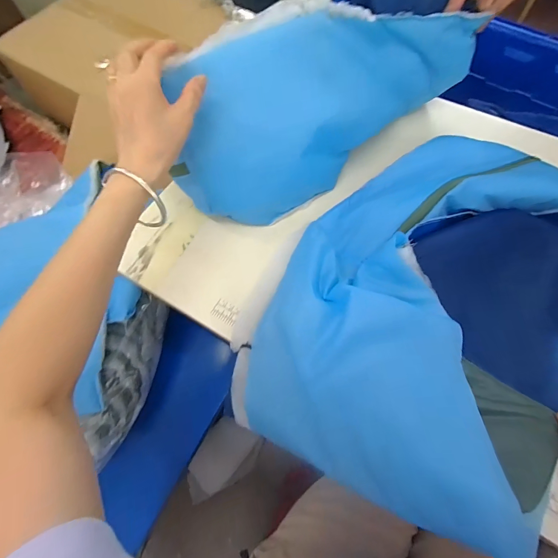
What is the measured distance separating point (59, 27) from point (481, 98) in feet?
3.617

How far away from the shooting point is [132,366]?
51.9cm

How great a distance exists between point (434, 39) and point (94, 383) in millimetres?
679

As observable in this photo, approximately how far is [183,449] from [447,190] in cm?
57.6

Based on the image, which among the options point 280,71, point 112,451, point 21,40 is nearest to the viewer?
point 280,71

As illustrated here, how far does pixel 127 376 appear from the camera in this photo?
516mm

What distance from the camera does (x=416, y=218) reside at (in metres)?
0.393

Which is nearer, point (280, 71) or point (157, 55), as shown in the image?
point (157, 55)

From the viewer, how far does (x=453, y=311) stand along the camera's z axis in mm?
407

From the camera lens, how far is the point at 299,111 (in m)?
0.364

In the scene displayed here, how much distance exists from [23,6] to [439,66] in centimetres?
129.5

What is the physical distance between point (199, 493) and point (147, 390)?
0.523m

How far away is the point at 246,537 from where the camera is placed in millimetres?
926

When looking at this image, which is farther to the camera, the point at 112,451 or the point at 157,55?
the point at 112,451

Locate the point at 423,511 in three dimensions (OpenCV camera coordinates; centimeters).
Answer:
(12.3, 19.4, 28.6)

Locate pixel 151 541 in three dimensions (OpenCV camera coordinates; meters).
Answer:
(-0.322, 0.660, 0.885)

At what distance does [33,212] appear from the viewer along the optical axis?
24.12 inches

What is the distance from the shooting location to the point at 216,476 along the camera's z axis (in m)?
0.931

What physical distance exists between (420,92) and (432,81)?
21 millimetres

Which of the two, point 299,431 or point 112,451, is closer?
point 299,431

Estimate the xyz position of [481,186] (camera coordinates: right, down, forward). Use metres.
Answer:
(0.248, -0.116, 0.379)

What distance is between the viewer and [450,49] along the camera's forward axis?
0.426 meters

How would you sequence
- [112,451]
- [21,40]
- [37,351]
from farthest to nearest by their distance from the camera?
[21,40], [112,451], [37,351]
